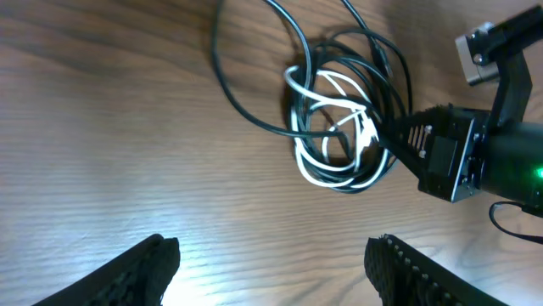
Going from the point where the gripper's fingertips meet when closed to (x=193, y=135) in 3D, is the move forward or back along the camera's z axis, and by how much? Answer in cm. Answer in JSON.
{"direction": "forward", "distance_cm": 11.2}

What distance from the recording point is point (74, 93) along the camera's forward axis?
17.2cm

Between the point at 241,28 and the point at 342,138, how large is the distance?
0.453 ft

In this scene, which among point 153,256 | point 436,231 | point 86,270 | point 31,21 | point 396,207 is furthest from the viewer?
point 436,231

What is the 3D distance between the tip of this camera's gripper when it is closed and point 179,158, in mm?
132

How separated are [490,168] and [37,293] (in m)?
0.311

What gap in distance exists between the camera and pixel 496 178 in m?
0.190

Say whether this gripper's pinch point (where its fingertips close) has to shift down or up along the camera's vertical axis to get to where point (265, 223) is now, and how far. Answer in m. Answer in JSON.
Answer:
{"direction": "down", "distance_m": 0.027}

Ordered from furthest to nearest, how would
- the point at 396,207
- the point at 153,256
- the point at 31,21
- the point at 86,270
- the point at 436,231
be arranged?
the point at 436,231 → the point at 396,207 → the point at 86,270 → the point at 31,21 → the point at 153,256

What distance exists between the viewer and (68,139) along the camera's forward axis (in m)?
0.172

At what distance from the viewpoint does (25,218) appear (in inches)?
6.51

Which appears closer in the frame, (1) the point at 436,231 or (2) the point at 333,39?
(2) the point at 333,39

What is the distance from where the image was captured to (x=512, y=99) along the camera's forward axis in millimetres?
198

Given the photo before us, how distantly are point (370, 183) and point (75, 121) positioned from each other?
25.2cm

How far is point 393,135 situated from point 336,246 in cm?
12.4

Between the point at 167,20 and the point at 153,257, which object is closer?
the point at 153,257

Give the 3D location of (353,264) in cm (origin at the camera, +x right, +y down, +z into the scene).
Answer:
(8.5, 11.9, 29.4)

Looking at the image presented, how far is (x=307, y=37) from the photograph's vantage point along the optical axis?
247 millimetres

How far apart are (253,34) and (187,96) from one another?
0.246 feet

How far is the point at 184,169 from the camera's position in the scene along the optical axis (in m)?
0.207

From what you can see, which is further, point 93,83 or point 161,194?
point 161,194

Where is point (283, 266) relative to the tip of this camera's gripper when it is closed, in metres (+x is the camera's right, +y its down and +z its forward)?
(0.010, 0.071, 0.159)

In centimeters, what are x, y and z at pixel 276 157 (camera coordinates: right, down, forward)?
(0.2, 0.4, 24.2)

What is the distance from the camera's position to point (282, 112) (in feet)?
0.791

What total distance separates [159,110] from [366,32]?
0.683 feet

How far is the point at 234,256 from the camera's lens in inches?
9.08

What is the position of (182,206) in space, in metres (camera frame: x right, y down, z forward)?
(-0.069, 0.040, 0.208)
